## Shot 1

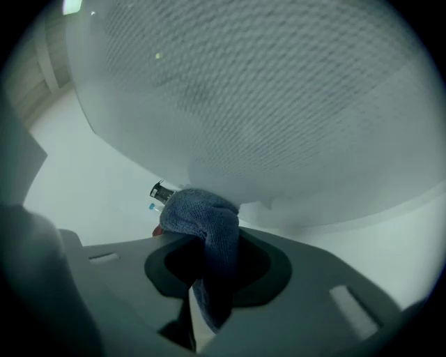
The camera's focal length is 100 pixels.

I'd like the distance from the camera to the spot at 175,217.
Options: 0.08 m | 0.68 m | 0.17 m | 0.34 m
0.08 m
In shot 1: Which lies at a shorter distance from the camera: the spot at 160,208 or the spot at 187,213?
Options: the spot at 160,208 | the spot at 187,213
the spot at 187,213
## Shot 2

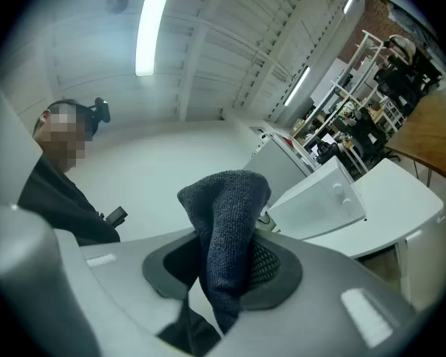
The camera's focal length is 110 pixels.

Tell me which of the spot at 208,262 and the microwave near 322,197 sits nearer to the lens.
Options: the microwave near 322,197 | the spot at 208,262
the spot at 208,262
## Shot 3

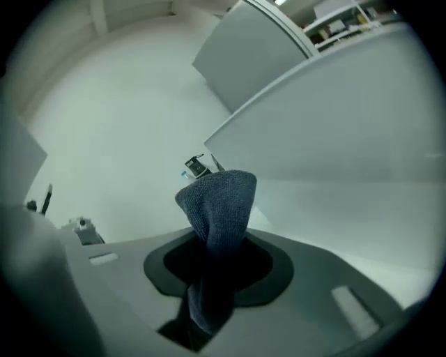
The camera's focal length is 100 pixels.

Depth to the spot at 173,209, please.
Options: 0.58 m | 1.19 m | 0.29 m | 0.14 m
0.58 m
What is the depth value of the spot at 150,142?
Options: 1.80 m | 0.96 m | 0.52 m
0.52 m
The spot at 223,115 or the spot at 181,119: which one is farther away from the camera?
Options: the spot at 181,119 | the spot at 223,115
the spot at 223,115
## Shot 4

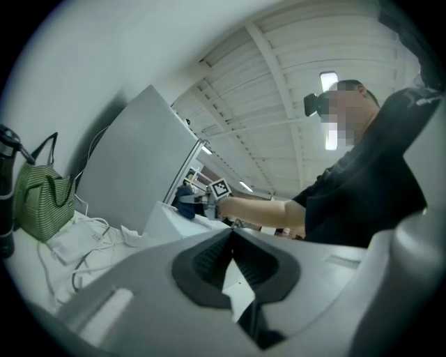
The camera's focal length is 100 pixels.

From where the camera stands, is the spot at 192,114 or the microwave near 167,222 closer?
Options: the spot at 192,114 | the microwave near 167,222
the microwave near 167,222
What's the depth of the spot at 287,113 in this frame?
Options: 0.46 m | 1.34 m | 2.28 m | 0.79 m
1.34 m
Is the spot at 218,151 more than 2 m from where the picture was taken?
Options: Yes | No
Yes
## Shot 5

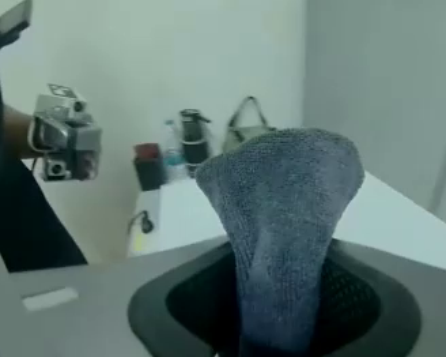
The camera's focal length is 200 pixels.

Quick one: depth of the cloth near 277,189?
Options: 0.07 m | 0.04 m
0.07 m
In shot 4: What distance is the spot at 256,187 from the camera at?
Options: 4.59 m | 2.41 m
4.59 m
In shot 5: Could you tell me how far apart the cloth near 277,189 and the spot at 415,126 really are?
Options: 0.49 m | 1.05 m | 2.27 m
0.49 m
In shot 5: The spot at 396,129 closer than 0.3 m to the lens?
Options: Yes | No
No
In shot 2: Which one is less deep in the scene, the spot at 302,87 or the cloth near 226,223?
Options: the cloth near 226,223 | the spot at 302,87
the cloth near 226,223
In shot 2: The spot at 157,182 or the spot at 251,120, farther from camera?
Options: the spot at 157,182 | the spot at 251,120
the spot at 251,120
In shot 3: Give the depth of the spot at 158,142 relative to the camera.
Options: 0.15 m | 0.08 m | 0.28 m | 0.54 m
0.54 m
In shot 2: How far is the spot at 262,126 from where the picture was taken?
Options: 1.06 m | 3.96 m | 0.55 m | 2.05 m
2.05 m
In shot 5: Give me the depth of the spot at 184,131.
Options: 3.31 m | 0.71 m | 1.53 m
0.71 m
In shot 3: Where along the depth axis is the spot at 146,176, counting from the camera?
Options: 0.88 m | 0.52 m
0.52 m
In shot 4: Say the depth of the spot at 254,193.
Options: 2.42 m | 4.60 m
4.60 m
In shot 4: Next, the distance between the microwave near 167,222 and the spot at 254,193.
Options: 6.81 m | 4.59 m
4.59 m
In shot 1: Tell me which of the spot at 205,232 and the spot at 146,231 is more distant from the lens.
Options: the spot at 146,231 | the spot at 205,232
the spot at 146,231
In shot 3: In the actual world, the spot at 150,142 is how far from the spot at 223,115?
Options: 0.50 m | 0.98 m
0.50 m
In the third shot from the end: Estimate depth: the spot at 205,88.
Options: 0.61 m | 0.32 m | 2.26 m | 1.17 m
0.61 m
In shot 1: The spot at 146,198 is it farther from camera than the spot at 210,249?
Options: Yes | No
Yes
